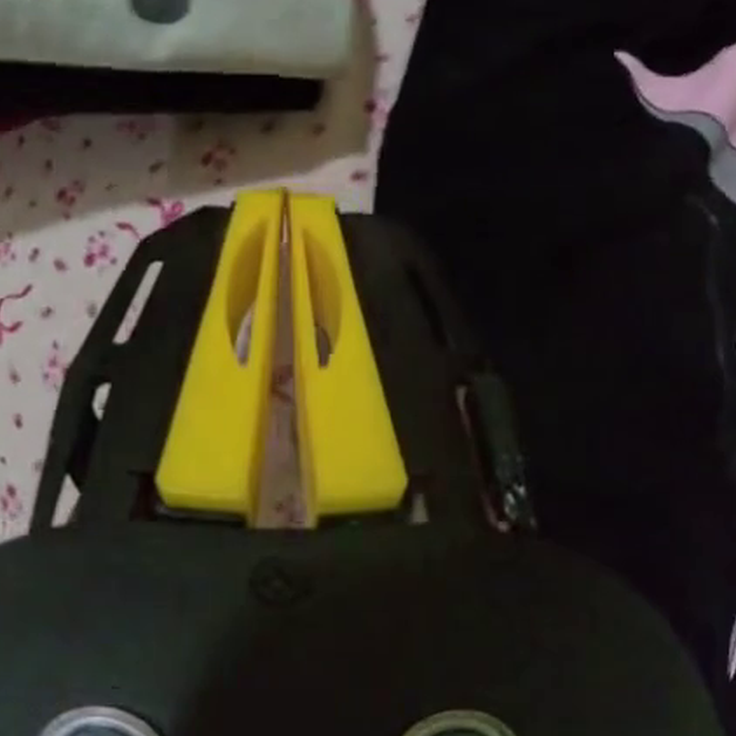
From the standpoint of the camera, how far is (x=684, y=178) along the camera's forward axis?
0.177m

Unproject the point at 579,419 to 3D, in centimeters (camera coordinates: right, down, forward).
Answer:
(7.7, 2.2, 17.8)

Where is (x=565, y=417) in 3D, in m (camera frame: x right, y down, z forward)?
(0.072, 0.021, 0.178)

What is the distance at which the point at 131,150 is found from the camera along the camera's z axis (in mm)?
198

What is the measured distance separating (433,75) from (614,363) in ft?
0.448

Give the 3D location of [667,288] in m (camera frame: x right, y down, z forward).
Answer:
(0.118, -0.022, 0.176)

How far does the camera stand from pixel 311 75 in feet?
0.498

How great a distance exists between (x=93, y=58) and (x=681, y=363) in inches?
9.80

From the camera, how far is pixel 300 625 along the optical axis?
5.4cm

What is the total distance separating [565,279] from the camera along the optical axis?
178 mm

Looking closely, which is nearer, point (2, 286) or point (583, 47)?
point (583, 47)

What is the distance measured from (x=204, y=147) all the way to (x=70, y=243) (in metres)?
0.081

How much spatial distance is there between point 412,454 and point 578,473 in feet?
0.415

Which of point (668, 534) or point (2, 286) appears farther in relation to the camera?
point (2, 286)

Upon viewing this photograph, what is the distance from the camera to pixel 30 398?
0.201 m

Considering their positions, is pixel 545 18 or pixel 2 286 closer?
pixel 545 18

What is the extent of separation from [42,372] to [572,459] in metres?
0.226

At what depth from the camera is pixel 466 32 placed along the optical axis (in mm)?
178

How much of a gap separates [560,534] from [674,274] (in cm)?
10.6

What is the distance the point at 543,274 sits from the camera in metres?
0.178

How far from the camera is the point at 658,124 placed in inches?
6.99
